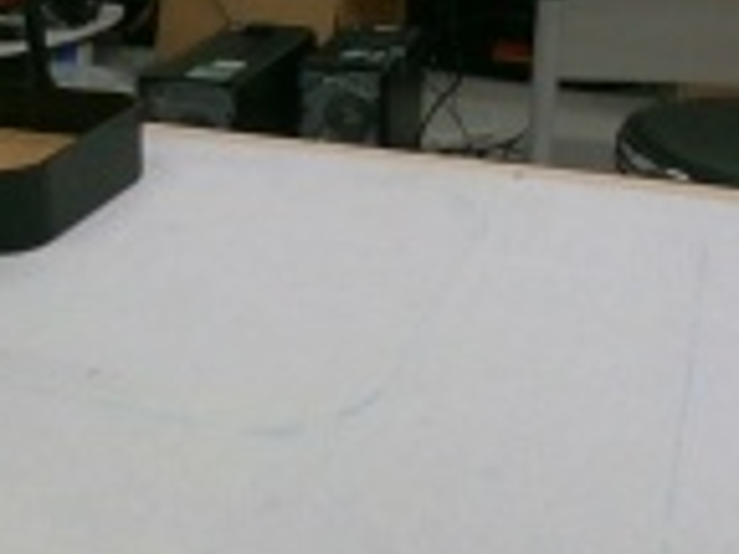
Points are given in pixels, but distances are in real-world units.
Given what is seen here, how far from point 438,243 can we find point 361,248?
1.00 inches

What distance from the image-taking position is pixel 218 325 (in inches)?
12.44

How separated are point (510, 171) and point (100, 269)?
168 mm

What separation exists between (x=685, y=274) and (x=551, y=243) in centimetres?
4.3

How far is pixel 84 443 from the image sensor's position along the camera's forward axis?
0.856ft

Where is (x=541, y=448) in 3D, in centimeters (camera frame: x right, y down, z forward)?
(3.9, 3.9, 26.6)

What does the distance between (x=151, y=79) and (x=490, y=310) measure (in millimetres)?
1411

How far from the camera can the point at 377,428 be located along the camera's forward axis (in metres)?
0.27

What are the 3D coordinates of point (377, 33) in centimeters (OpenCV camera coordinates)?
(0.9, -43.4, 198.3)

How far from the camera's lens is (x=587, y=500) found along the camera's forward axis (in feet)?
0.81

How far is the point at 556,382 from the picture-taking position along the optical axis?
0.962 feet

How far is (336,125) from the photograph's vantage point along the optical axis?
1804 millimetres

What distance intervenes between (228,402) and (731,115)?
106.7 cm

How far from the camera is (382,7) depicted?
108.56 inches

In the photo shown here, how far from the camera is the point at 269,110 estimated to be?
174.2cm

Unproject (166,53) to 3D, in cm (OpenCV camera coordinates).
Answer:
(-52.2, -57.2, 280.0)

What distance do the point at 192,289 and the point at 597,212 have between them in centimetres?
14.8

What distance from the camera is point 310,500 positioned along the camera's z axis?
24.5cm
